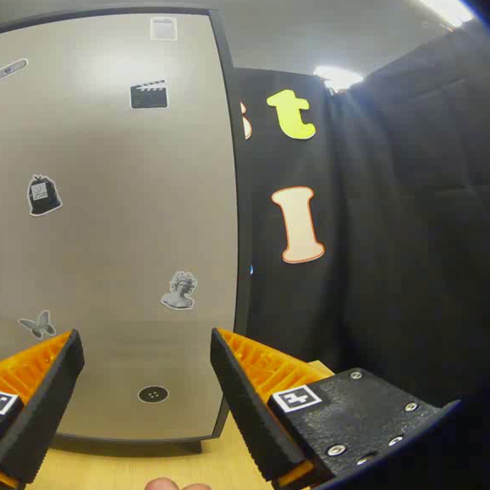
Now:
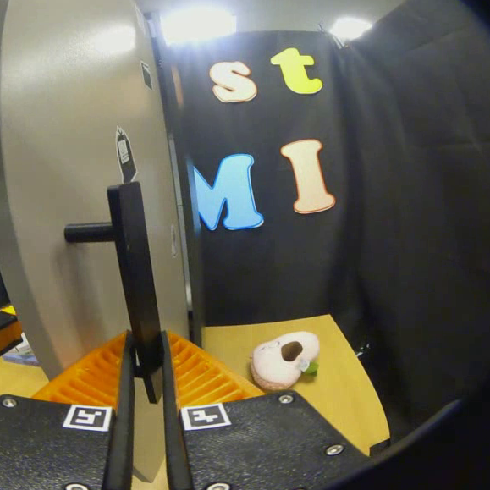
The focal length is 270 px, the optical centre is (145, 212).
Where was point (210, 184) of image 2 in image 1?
hidden
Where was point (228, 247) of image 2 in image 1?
hidden
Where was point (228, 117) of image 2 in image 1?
hidden
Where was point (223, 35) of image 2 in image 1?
hidden
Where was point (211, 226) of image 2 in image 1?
hidden
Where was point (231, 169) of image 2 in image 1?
hidden
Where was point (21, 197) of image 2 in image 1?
moved
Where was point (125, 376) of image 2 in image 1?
on the gripper
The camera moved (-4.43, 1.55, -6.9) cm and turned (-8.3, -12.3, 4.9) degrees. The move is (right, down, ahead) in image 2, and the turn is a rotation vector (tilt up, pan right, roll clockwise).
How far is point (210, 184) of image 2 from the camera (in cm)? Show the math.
Same point in image 1: hidden, so can't triangulate
Depth by eye: about 87.8 cm
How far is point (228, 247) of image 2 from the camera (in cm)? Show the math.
Same point in image 1: hidden, so can't triangulate
Depth by eye: about 84.3 cm
